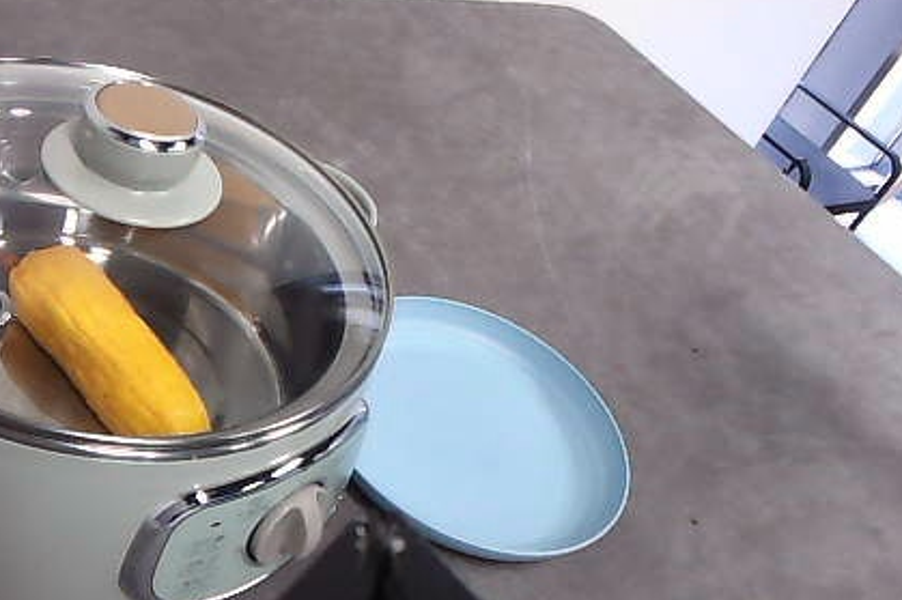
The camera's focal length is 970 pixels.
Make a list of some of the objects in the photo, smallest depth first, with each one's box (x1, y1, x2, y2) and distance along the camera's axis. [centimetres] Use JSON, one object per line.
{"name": "yellow corn cob", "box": [9, 245, 211, 437], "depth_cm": 43.7}
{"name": "light blue plate", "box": [357, 297, 629, 561], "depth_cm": 58.7}

